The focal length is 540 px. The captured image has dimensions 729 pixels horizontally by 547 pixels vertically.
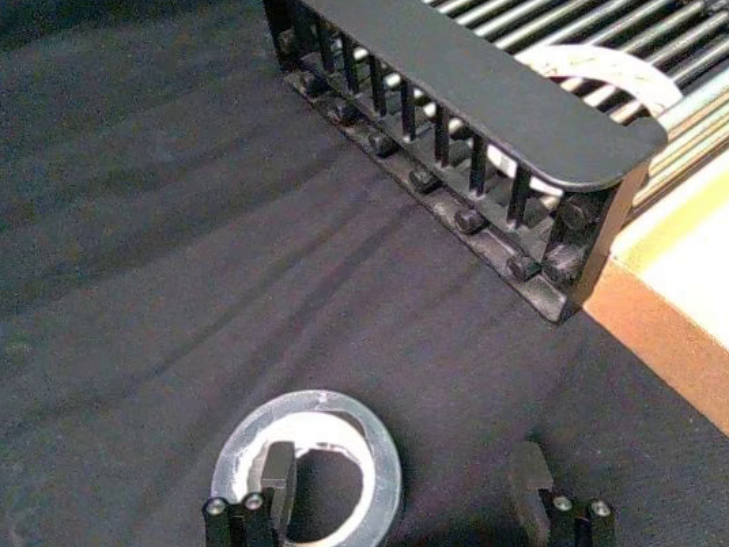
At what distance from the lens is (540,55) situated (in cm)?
27.3

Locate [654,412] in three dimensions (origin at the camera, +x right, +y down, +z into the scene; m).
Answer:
(0.102, 0.049, 0.182)

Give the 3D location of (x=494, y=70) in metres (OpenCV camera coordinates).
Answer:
(0.040, -0.062, 0.164)

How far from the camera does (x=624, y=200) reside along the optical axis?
0.15m

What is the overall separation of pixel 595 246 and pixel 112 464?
0.612 feet

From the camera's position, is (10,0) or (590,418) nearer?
(590,418)

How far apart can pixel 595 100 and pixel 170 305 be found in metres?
0.22

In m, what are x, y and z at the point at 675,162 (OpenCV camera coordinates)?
(0.104, -0.037, 0.175)

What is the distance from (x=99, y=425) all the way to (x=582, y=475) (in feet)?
0.59

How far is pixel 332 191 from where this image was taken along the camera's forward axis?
0.26m

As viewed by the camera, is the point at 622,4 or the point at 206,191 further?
the point at 622,4

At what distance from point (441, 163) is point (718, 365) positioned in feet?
0.42

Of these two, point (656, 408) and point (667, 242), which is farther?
point (667, 242)

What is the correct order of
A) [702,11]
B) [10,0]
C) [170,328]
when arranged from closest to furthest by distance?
[170,328], [702,11], [10,0]

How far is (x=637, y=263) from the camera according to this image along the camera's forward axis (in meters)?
0.20

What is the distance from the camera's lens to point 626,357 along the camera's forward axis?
19.5 centimetres

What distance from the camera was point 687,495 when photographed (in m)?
0.17

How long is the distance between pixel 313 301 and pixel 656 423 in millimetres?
138

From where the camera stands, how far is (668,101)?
242 mm

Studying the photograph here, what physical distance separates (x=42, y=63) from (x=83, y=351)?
0.774 ft

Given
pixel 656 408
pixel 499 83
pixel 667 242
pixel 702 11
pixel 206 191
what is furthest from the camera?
pixel 702 11

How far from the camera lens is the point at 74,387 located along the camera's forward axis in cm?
22.0

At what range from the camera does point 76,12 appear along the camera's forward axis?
1.299 ft
